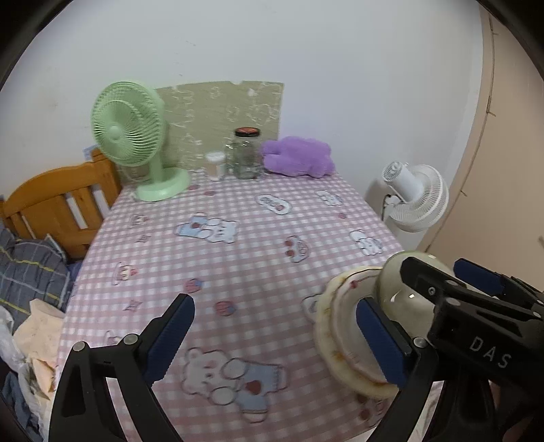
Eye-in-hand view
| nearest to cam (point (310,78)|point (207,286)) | point (207,286) |
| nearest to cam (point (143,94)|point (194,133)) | point (143,94) |
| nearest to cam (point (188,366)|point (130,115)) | point (188,366) |
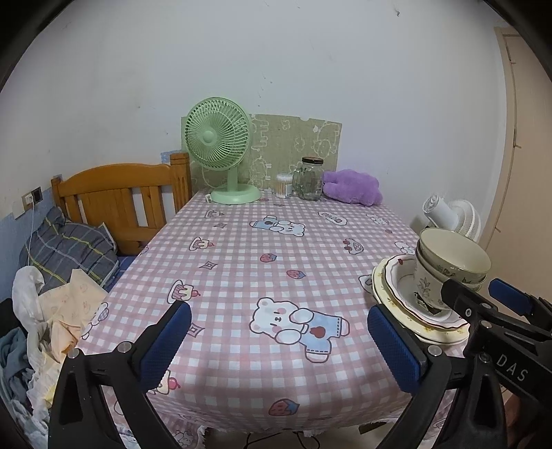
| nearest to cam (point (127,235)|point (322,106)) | point (322,106) |
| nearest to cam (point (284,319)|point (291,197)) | point (284,319) |
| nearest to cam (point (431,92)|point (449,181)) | point (431,92) |
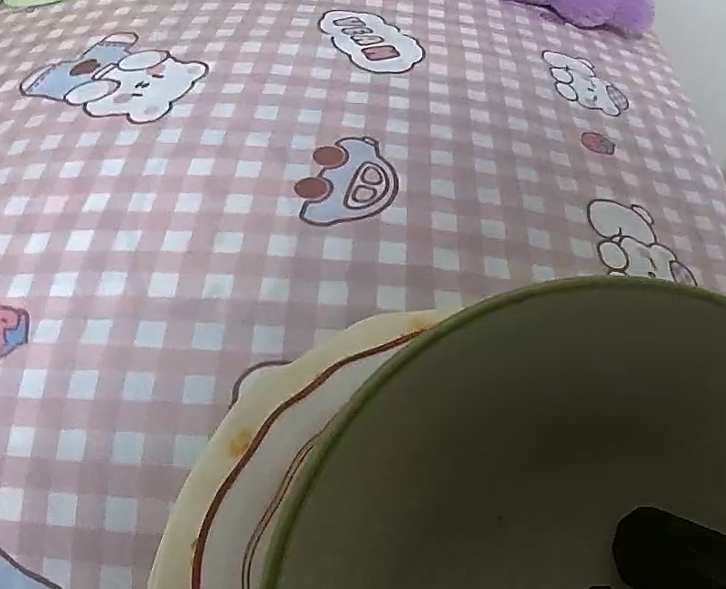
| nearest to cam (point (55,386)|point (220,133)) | point (55,386) |
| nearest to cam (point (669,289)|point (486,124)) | point (669,289) |
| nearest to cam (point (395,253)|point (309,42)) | point (395,253) |
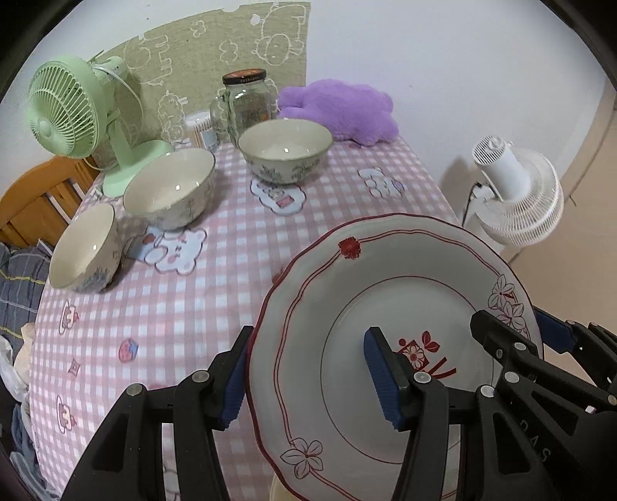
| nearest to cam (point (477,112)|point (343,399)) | point (343,399) |
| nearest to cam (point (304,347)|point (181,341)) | point (304,347) |
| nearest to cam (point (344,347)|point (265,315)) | point (265,315) |
